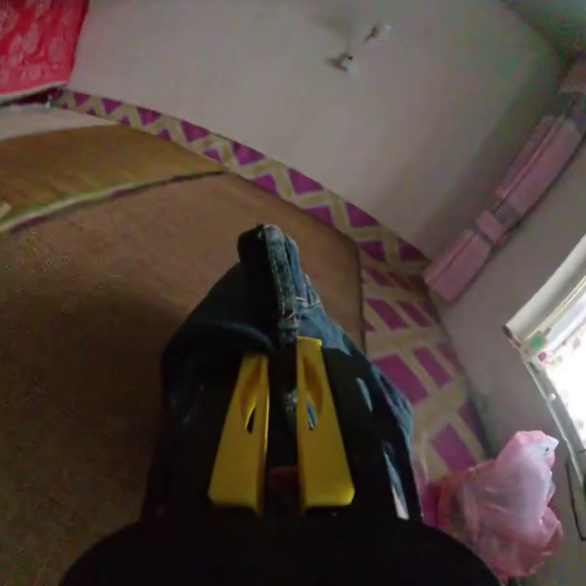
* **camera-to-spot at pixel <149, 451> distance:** 28 cm
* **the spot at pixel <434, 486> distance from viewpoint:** 45 cm
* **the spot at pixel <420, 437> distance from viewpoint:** 56 cm
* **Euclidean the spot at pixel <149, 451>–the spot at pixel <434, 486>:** 61 cm
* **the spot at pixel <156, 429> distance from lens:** 31 cm
